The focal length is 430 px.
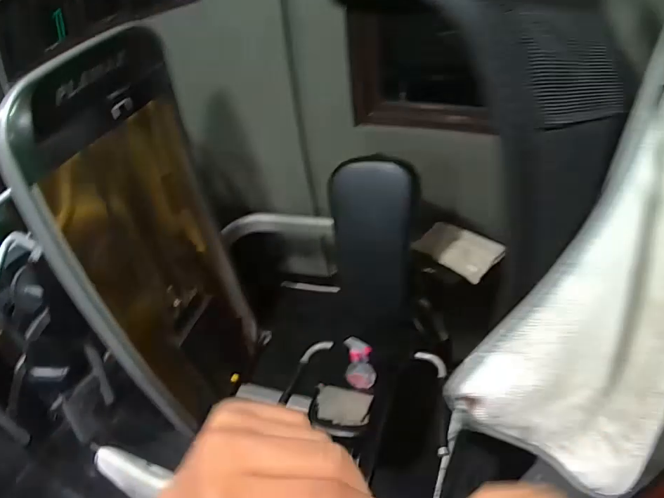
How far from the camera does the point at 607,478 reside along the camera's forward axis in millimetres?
237

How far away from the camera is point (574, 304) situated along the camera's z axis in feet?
0.647

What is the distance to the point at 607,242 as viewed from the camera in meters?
0.185

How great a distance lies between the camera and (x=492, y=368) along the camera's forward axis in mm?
210

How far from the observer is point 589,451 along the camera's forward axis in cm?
24.0

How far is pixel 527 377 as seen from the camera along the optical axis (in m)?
0.212

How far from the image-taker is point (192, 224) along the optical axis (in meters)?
1.572

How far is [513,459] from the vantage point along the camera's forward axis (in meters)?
0.291
